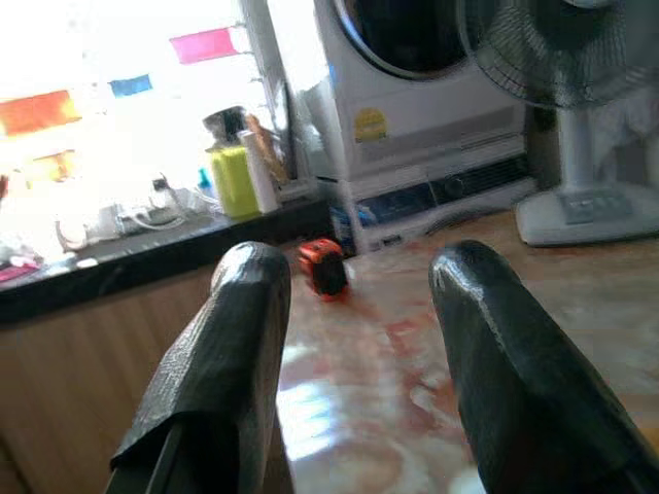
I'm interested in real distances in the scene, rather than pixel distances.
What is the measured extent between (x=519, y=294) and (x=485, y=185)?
1.161 m

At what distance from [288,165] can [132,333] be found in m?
0.632

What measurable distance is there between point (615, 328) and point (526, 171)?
84.7 centimetres

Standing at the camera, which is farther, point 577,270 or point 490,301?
point 577,270

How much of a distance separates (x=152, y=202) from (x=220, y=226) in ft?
1.739

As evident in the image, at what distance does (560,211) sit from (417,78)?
1.690 feet

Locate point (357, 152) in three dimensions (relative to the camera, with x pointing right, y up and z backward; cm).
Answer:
(6.2, 23.9, -106.7)

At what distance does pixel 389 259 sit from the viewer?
839 millimetres

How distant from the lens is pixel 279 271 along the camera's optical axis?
0.093m

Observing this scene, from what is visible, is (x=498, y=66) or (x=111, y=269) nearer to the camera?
(x=498, y=66)

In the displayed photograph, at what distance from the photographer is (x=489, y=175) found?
1164 millimetres

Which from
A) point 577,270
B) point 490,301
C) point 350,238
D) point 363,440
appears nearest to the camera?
point 490,301

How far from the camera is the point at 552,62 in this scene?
0.699m

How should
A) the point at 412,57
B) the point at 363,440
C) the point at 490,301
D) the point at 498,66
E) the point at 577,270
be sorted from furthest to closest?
the point at 412,57 → the point at 498,66 → the point at 577,270 → the point at 363,440 → the point at 490,301

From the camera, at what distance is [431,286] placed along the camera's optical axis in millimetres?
112

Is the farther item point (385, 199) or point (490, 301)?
point (385, 199)

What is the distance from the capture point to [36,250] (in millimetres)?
1466

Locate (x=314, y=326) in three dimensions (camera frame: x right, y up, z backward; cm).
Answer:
(-2.8, -12.0, -62.6)

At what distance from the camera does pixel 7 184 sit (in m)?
1.432

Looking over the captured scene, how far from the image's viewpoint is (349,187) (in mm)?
1106

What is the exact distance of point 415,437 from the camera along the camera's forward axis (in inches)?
14.28

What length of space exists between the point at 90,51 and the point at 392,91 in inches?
42.76

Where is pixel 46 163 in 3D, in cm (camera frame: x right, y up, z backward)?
(-100.2, 29.2, -145.3)
